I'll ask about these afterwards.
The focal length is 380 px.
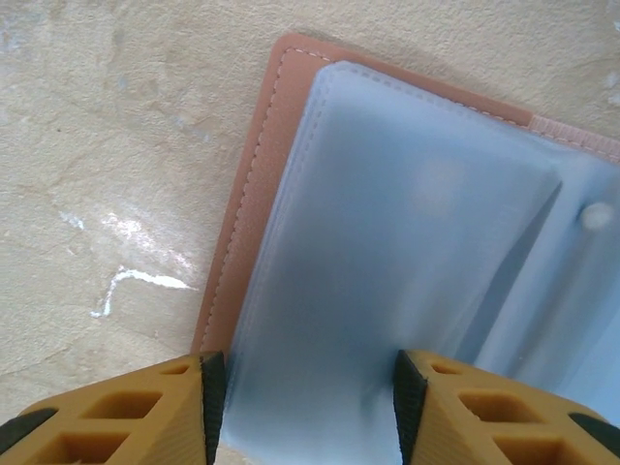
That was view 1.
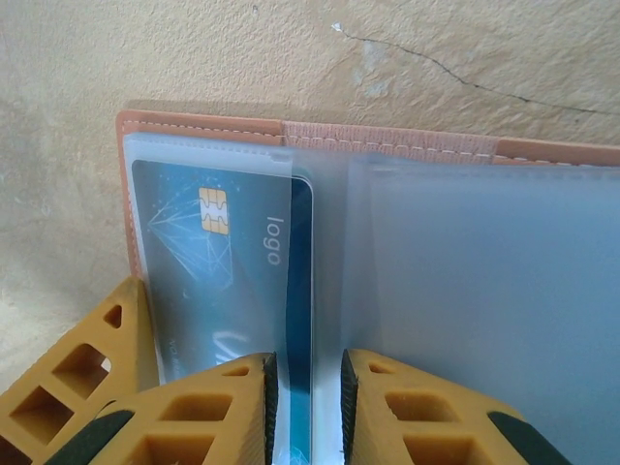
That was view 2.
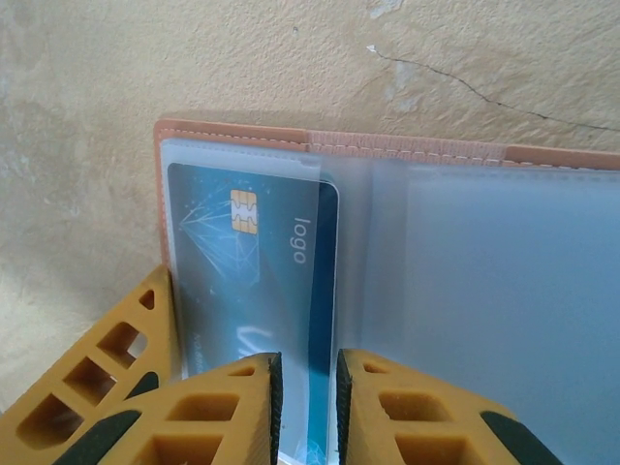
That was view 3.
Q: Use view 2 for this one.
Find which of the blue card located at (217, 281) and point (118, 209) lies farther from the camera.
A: point (118, 209)
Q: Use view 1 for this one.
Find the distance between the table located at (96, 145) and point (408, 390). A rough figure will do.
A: 94 mm
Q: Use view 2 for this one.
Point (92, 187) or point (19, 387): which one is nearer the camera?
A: point (19, 387)
